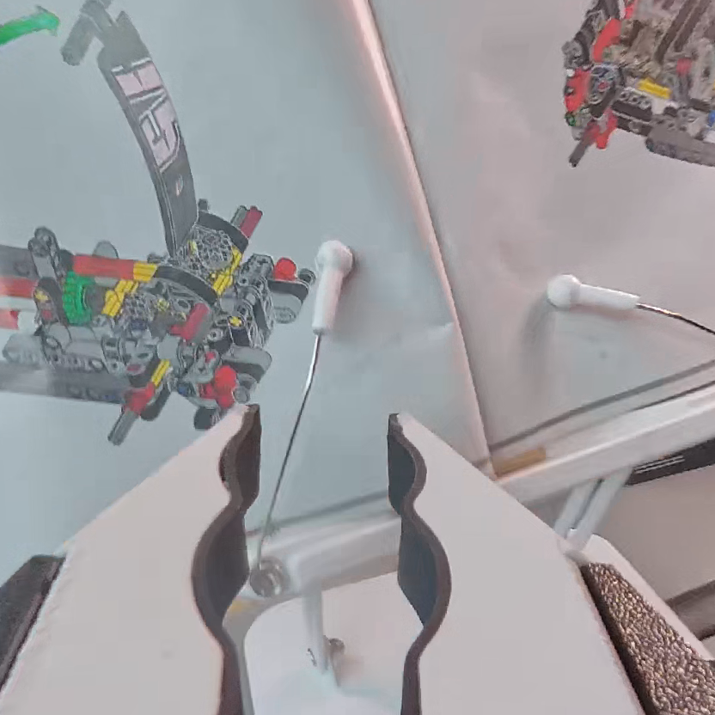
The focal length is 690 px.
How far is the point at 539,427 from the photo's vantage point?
22.4 centimetres

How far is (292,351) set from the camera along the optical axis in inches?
7.88

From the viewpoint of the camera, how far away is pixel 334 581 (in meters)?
0.200

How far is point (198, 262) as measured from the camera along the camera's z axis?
197 mm

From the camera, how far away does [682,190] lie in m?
0.247

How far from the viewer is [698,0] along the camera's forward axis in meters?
0.253

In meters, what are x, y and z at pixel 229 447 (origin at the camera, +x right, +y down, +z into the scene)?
(-0.023, 0.017, 0.120)

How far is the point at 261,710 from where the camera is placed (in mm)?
327

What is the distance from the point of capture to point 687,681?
73 mm

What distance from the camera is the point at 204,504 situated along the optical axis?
0.102 metres
